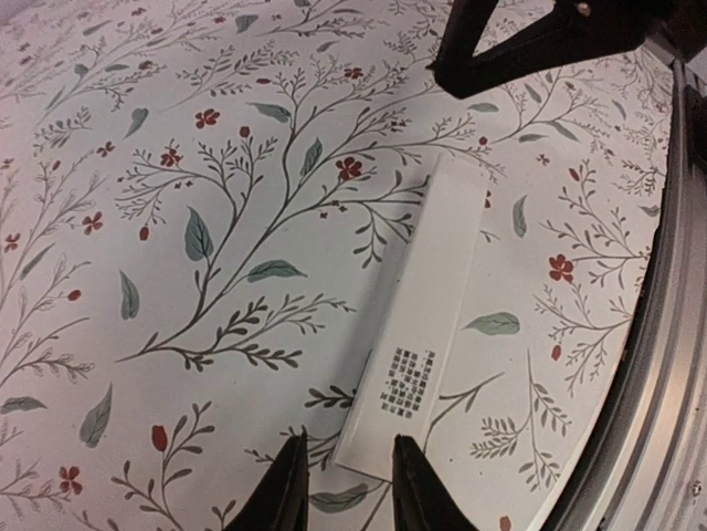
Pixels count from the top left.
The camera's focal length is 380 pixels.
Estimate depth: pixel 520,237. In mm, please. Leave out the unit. 195
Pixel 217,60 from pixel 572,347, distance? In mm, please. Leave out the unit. 294
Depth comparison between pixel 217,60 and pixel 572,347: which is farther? pixel 217,60
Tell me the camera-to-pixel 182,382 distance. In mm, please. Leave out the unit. 146
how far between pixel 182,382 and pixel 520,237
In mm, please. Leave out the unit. 185
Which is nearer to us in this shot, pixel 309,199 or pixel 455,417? pixel 455,417
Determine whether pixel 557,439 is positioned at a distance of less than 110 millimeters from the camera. nope
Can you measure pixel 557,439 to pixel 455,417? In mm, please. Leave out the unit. 56
